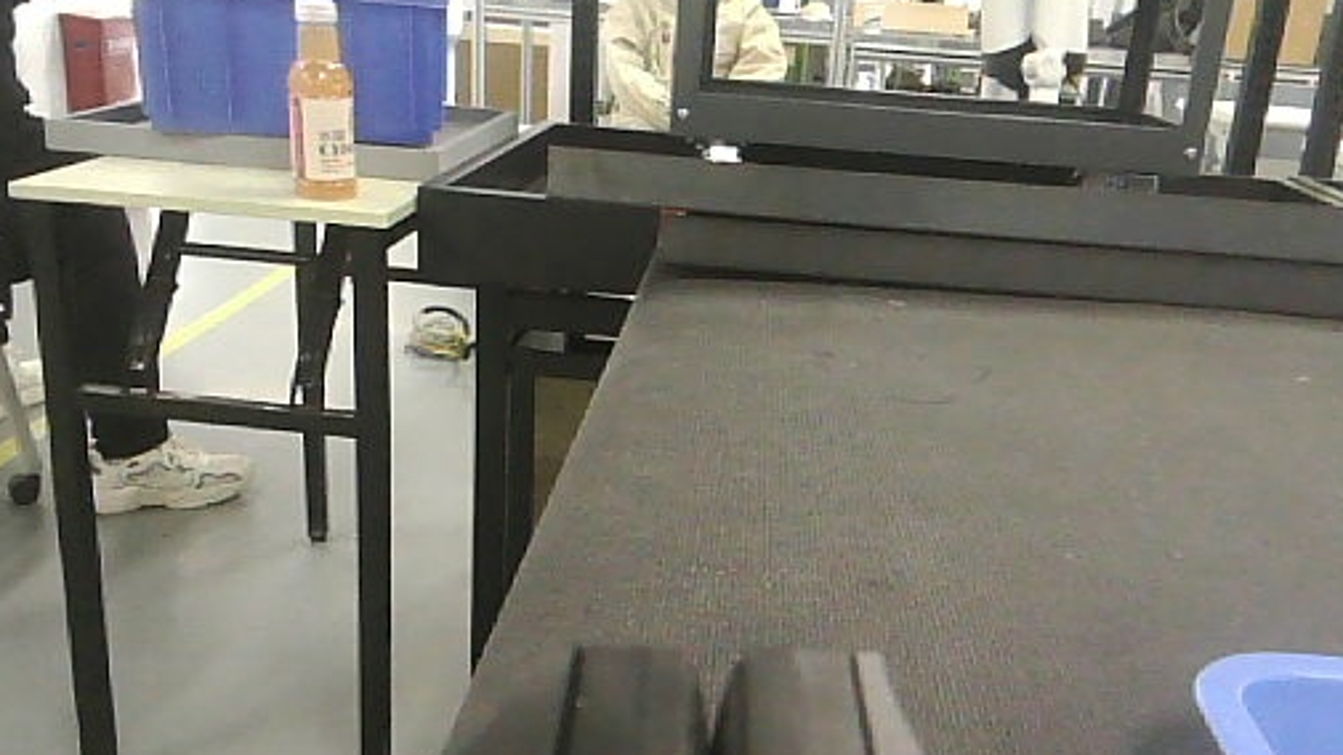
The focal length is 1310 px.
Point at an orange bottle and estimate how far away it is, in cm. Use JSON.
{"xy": [323, 97], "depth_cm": 124.2}
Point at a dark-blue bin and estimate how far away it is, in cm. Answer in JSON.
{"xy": [280, 43], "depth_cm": 134.6}
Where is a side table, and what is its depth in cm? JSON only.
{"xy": [214, 182], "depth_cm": 131.4}
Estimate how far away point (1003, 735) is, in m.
0.432
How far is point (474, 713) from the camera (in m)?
0.456
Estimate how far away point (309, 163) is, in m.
1.257
